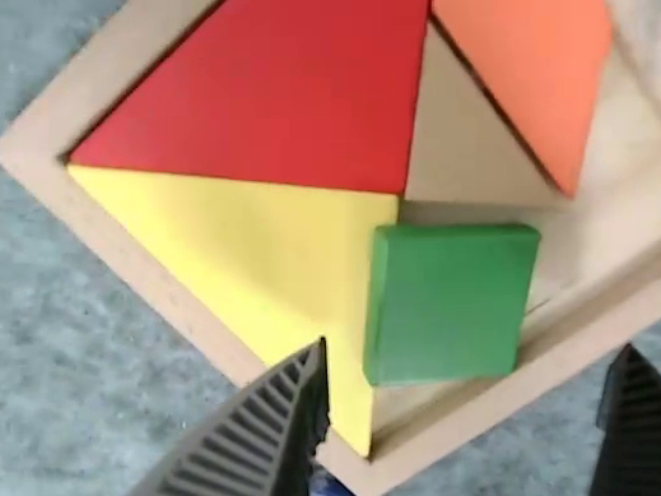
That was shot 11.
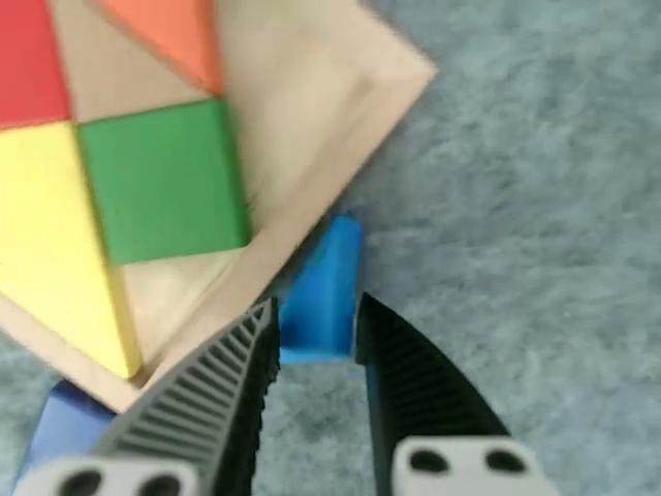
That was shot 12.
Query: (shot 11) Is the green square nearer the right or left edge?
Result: Right
